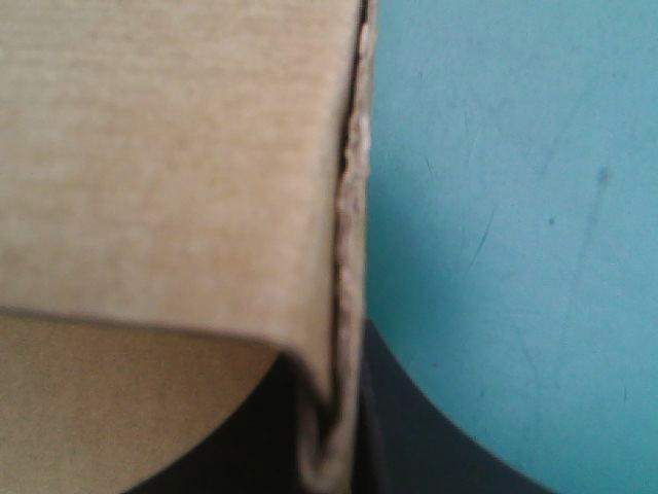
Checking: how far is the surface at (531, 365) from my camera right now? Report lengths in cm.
29 cm
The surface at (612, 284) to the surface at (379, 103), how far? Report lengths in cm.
17 cm
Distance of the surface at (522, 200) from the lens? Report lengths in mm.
292 mm
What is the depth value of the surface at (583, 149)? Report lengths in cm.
29 cm
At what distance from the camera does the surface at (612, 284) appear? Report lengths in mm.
283 mm
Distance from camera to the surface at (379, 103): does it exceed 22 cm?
yes
